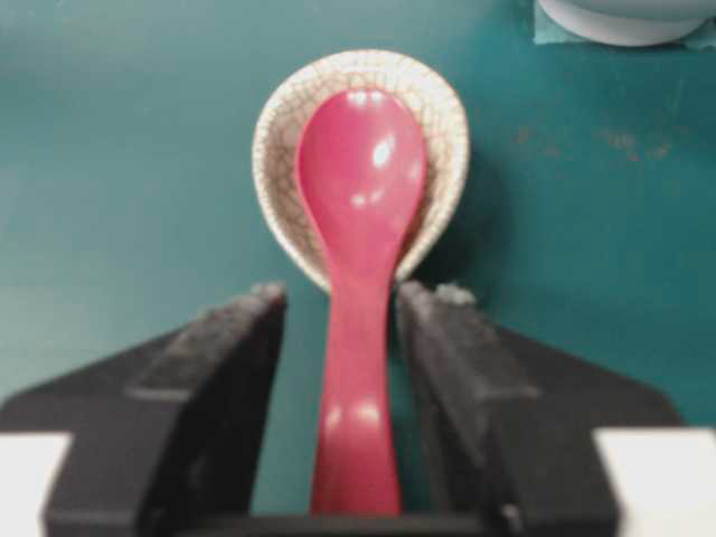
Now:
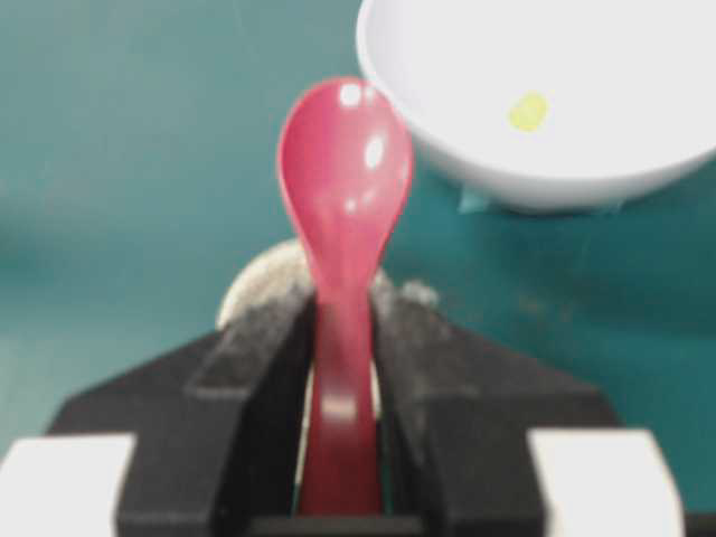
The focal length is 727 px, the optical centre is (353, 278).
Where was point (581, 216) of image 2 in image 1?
[679, 49]
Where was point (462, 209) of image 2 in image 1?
[536, 40]
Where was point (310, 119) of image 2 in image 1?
moved
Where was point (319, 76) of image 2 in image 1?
out of view
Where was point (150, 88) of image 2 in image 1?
out of view
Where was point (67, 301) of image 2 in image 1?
[73, 133]
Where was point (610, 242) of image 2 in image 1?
out of view
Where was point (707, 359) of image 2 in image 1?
out of view
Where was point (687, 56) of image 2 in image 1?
out of view
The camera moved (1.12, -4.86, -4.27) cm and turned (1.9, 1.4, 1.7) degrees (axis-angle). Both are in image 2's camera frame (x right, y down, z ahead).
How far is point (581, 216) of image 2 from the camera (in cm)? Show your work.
In image 1: (679, 49)
Lens distortion: small
Corrected for the turn = (679, 49) rotated by (-1.9, -1.4, -1.7) degrees = (648, 68)
Shift in y = 68 − 216 = -148 px
Pixels from centre = 68 − 278 = -210 px
Depth = (focal length × move down − pixels from centre × move ahead) / shift = (727 × (-4.86) − (-210) × (-4.27)) / (-148) = (-3533.22 − 896.7) / (-148) = -4429.92 / (-148) = 29.9 cm
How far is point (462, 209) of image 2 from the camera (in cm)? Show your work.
In image 1: (536, 40)
Lens distortion: small
Corrected for the turn = (536, 40) rotated by (-1.9, -1.4, -1.7) degrees = (509, 63)
Shift in y = 63 − 209 = -146 px
Pixels from centre = 63 − 278 = -215 px
Depth = (focal length × move down − pixels from centre × move ahead) / shift = (727 × (-4.86) − (-215) × (-4.27)) / (-146) = (-3533.22 − 918.05) / (-146) = -4451.27 / (-146) = 30.5 cm
